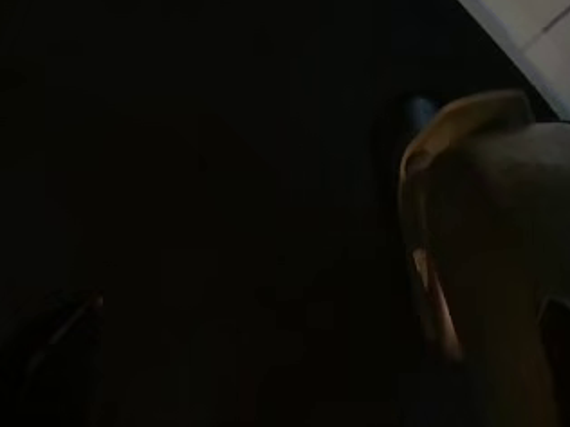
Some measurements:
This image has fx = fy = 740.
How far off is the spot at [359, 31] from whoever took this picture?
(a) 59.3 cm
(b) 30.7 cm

a

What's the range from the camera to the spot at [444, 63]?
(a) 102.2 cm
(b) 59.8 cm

b

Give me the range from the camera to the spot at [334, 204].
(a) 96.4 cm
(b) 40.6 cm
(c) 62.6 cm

c

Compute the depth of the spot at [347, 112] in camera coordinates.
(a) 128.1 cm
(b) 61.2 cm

b

